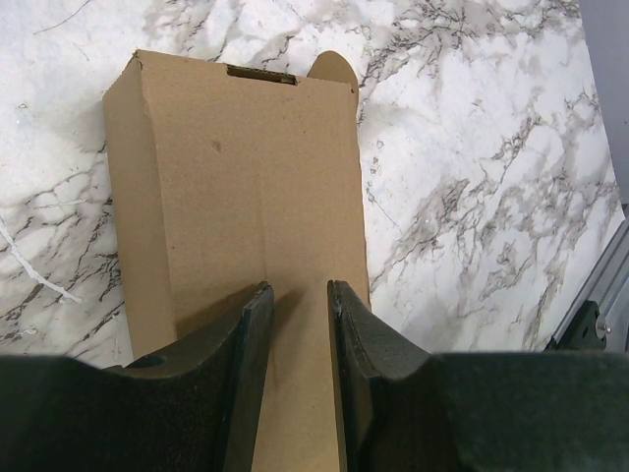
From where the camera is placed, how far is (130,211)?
0.488 feet

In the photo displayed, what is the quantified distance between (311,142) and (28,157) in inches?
4.37

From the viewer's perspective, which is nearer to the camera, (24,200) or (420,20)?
(24,200)

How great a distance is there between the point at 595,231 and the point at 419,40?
35.0 cm

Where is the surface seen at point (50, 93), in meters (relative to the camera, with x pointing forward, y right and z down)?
(0.153, -0.107, -0.059)

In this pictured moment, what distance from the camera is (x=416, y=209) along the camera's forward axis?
0.278 m

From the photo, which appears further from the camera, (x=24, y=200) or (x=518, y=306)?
(x=518, y=306)

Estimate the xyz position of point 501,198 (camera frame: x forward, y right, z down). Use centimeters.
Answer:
(34.3, 16.4, -3.9)

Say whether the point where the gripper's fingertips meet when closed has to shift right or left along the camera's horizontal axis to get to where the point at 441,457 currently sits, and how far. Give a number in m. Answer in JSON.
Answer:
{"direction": "right", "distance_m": 0.018}

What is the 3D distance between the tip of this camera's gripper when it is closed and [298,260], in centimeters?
1.3

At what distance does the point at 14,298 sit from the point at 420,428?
0.168 metres

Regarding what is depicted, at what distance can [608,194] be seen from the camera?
49.1cm

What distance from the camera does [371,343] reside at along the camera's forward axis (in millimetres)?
85

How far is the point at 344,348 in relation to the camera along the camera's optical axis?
90 mm

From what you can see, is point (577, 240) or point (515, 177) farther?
point (577, 240)

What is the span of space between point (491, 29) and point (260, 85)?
0.283 m

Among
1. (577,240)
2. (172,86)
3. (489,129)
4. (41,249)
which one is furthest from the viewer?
(577,240)

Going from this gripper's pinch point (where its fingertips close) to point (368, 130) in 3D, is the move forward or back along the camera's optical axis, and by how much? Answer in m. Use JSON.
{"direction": "forward", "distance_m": 0.101}

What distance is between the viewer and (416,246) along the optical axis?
278mm

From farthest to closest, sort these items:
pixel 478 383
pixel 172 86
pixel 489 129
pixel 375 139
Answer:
pixel 489 129, pixel 375 139, pixel 172 86, pixel 478 383

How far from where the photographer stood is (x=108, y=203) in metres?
0.165

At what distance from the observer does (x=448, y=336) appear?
0.988 feet

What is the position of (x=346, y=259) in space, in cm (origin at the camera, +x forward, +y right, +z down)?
(17.0, 1.2, 0.8)

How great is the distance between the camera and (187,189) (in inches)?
5.11

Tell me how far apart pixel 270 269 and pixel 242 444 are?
0.069 m

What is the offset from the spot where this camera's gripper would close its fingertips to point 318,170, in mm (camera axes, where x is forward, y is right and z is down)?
(12, 8, -48)

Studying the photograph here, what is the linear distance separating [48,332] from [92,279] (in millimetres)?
26
